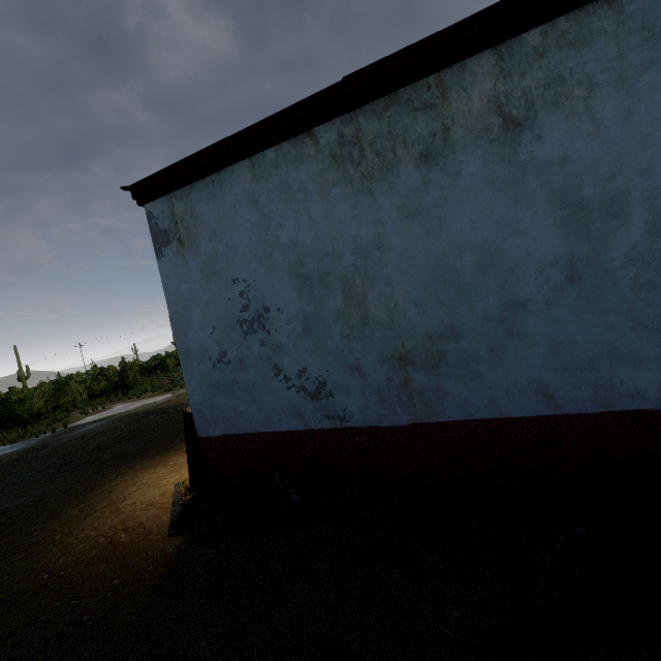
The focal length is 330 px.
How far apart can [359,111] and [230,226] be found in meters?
1.86

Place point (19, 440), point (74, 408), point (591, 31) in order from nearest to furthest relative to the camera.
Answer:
point (591, 31)
point (19, 440)
point (74, 408)

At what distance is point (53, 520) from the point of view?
5.07 meters

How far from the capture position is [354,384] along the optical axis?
3.57 m

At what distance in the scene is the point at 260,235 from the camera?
3773 mm

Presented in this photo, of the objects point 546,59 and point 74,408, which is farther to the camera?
point 74,408

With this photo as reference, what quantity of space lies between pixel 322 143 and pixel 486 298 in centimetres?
225

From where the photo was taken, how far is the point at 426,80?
2.96 meters

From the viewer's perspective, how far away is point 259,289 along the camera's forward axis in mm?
3865

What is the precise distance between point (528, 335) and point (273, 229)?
277 centimetres

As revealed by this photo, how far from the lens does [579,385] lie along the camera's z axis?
2.82 meters

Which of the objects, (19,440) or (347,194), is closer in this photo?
(347,194)

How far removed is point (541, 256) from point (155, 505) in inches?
220

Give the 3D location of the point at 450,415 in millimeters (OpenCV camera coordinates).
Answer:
(1180, 836, 3242)

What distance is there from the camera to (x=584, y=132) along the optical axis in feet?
8.53

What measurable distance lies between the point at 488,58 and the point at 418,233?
149 centimetres

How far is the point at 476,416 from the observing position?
3.15 metres

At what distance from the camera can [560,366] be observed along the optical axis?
2.85m

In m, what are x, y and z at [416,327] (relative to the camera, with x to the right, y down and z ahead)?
(0.85, -0.03, 3.26)

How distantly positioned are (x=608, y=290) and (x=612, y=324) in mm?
279

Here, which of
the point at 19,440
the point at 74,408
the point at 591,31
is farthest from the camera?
the point at 74,408

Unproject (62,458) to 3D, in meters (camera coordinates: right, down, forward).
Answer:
(-7.68, 3.66, 9.48)

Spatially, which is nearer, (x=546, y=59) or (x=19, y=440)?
(x=546, y=59)
